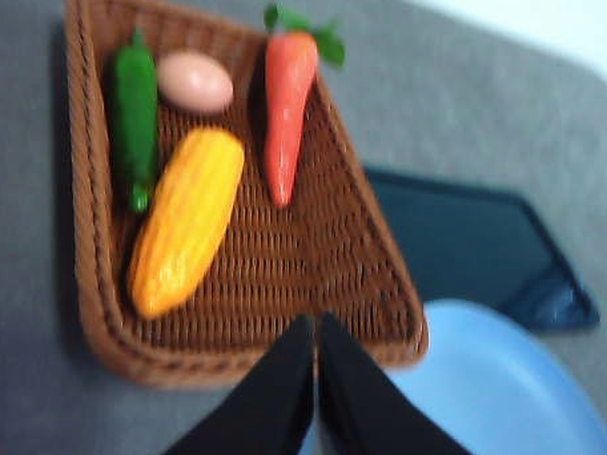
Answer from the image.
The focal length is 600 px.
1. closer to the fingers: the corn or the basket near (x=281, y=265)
The corn
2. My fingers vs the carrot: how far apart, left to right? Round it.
Left 2 cm
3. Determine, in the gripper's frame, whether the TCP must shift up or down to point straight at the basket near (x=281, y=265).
Down
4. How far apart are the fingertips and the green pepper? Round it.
About 30 cm
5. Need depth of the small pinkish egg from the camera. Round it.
About 43 cm
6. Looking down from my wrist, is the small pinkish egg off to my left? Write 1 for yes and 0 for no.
1
